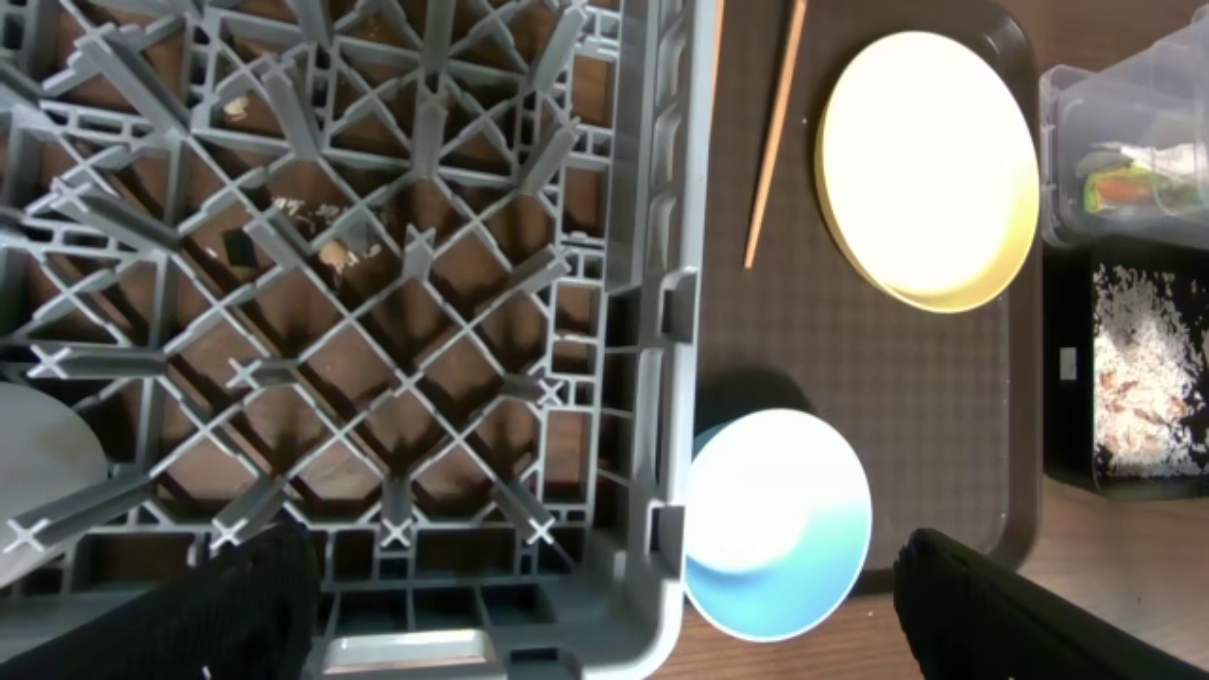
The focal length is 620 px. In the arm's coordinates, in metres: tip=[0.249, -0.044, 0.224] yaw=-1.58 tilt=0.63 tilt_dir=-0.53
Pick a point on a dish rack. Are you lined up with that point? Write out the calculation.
Dish rack: pixel (359, 333)
Spot straight below the gripper: (454, 440)
Error right in the picture ≈ -0.046 m
Error up in the picture ≈ 0.052 m
Picture right, in the arm's axes = (cos(yaw), sin(yaw)) = (cos(-1.58), sin(-1.58)) = (-0.009, -1.000)
Picture up, in the arm's axes = (-sin(yaw), cos(yaw)) = (1.000, -0.009)
Move = error right × picture right + error up × picture up = -0.046 × (-0.009, -1.000) + 0.052 × (1.000, -0.009) = (0.052, 0.046) m
New position = tip + move = (0.249, -0.044) + (0.052, 0.046) = (0.301, 0.002) m
Length of the move = √(0.052² + 0.046²) = 0.069 m
Lined up (within 0.02 m)? 0.069 ≥ 0.02, so no
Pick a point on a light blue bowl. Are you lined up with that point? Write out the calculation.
Light blue bowl: pixel (769, 601)
Spot straight below the gripper: (454, 440)
Error right in the picture ≈ 0.170 m
Error up in the picture ≈ -0.089 m
Picture right, in the arm's axes = (cos(yaw), sin(yaw)) = (cos(-1.58), sin(-1.58)) = (-0.009, -1.000)
Picture up, in the arm's axes = (-sin(yaw), cos(yaw)) = (1.000, -0.009)
Move = error right × picture right + error up × picture up = 0.170 × (-0.009, -1.000) + (-0.089) × (1.000, -0.009) = (-0.091, -0.169) m
New position = tip + move = (0.249, -0.044) + (-0.091, -0.169) = (0.158, -0.213) m
Length of the move = √((-0.091)² + (-0.169)²) = 0.192 m
Lined up (within 0.02 m)? 0.192 ≥ 0.02, so no
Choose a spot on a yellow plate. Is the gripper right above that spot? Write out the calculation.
Yellow plate: pixel (926, 157)
Spot straight below the gripper: (454, 440)
Error right in the picture ≈ 0.307 m
Error up in the picture ≈ 0.186 m
Picture right, in the arm's axes = (cos(yaw), sin(yaw)) = (cos(-1.58), sin(-1.58)) = (-0.009, -1.000)
Picture up, in the arm's axes = (-sin(yaw), cos(yaw)) = (1.000, -0.009)
Move = error right × picture right + error up × picture up = 0.307 × (-0.009, -1.000) + 0.186 × (1.000, -0.009) = (0.183, -0.309) m
New position = tip + move = (0.249, -0.044) + (0.183, -0.309) = (0.432, -0.353) m
Length of the move = √(0.183² + (-0.309)²) = 0.359 m
Lined up (within 0.02 m)? 0.359 ≥ 0.02, so no
